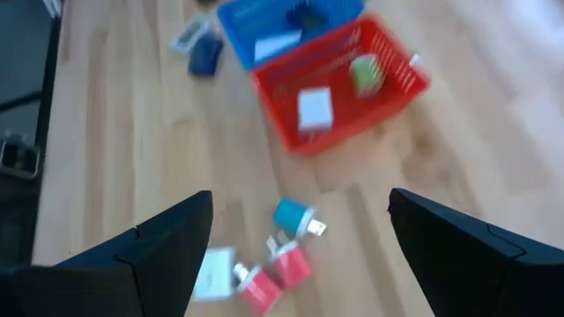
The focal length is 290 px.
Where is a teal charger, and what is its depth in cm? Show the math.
Pixel: (294, 214)
Opposite edges: (275, 211), (324, 229)
Apparent size = sqrt((324 - 275)^2 + (229 - 211)^2) = 52 px
True size: about 5.6 cm
Depth = focal length * true size / apparent size = 290 * 5.6 / 52 = 31.2 cm
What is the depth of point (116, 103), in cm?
42.4
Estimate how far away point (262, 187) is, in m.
0.333
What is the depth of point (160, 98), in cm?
41.1
